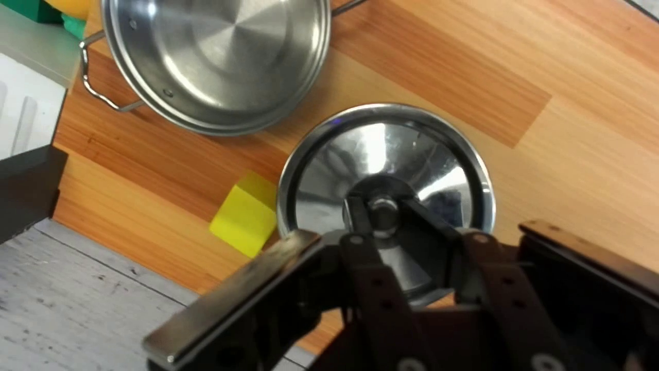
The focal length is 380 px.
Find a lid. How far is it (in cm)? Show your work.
Position in the image: (373, 154)
Edge pixels: (283, 170), (484, 167)
Size in the image = √((484 − 283)² + (170 − 167)²) = 201 px
Real size ≈ 9.0 cm
Depth = focal length × real size / size in the image = 380 × 9.0 / 201 = 17.0 cm
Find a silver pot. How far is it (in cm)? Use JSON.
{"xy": [221, 61], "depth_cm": 19.7}
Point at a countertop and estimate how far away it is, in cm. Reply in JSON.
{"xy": [566, 154], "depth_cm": 19.6}
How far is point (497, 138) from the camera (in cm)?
19.8
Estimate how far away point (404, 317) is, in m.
0.079
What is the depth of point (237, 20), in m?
0.190
